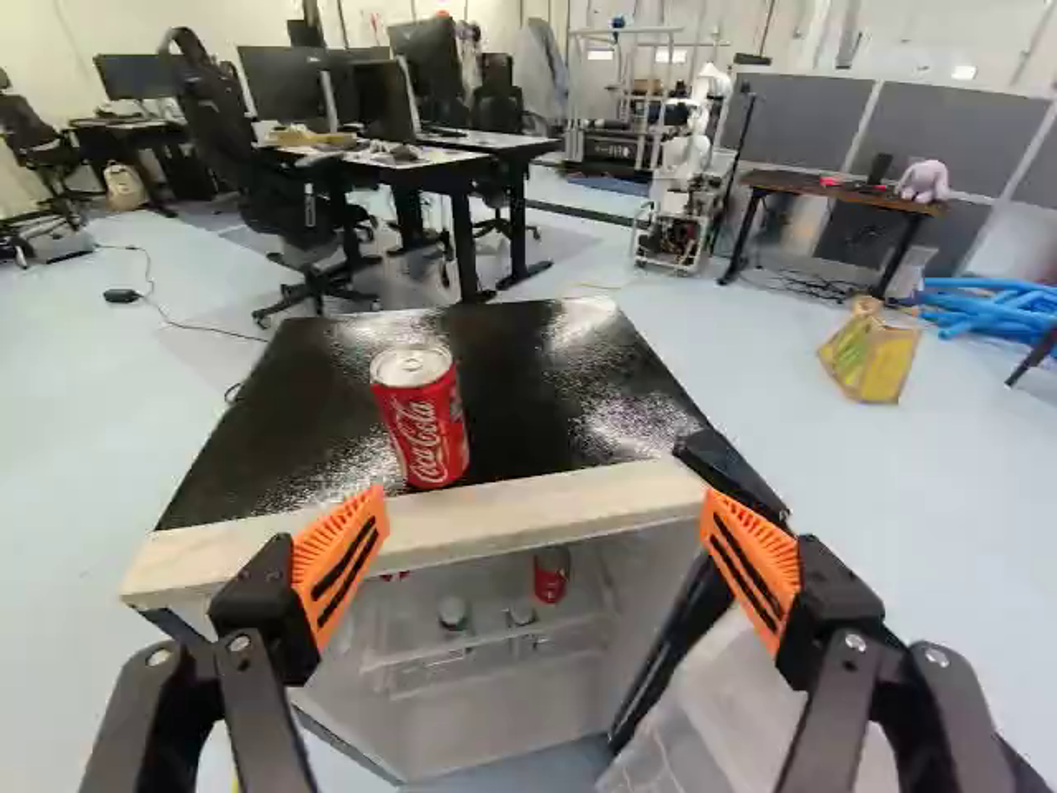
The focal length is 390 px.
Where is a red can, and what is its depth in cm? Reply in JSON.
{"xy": [421, 418], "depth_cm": 26.9}
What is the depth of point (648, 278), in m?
2.837
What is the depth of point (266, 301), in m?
2.322
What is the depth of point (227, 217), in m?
3.638
